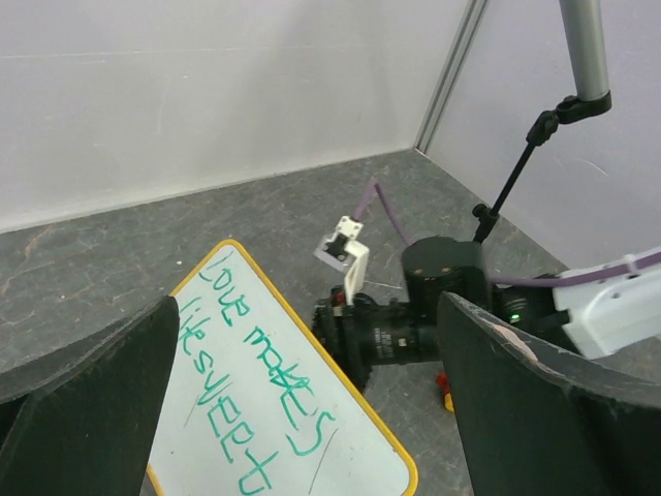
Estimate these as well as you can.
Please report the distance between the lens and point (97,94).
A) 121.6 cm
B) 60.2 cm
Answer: B
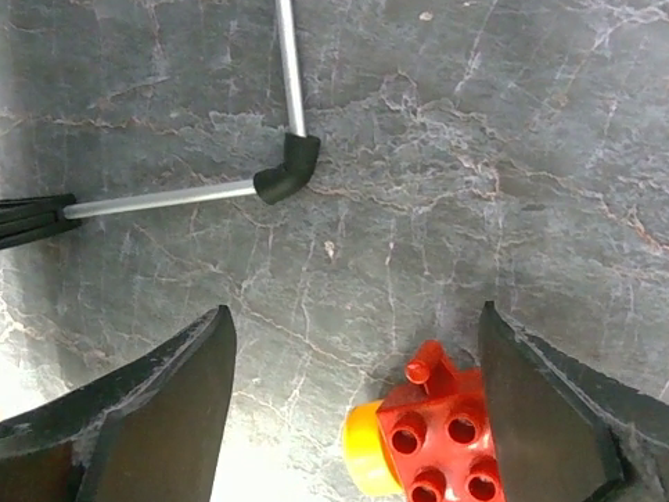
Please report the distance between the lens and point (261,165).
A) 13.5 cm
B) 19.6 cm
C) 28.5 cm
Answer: B
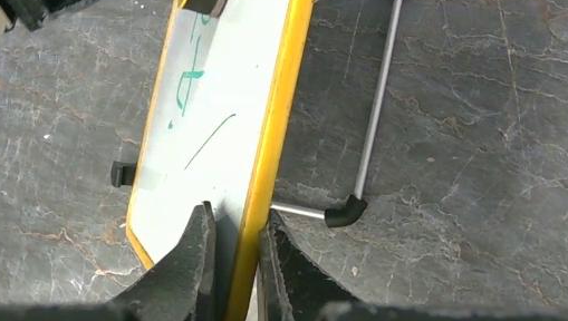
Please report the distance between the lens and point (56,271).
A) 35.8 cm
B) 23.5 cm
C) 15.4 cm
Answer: A
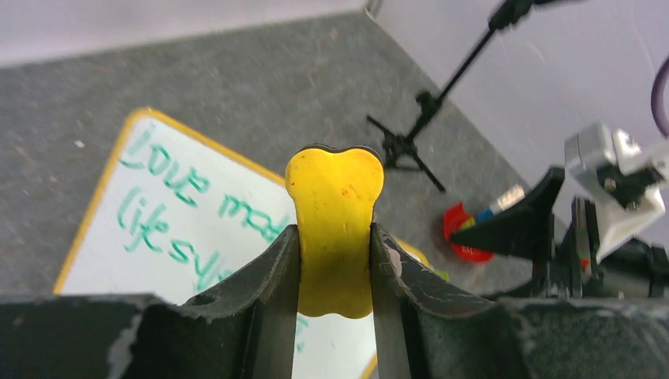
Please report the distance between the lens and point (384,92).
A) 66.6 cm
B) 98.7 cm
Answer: A
